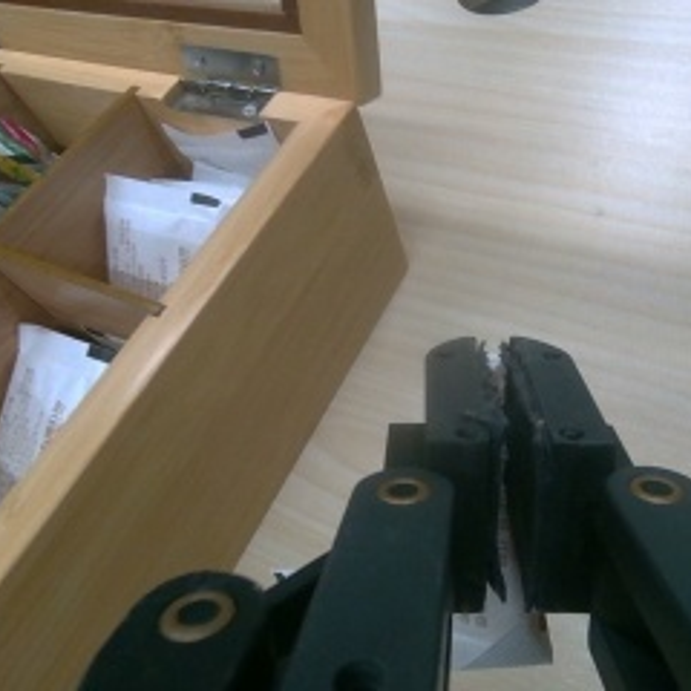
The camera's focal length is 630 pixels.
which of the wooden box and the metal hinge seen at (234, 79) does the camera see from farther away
the metal hinge
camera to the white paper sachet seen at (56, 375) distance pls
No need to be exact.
174 mm
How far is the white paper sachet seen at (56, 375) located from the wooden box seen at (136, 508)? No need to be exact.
56 mm
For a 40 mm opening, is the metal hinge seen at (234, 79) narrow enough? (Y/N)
Y
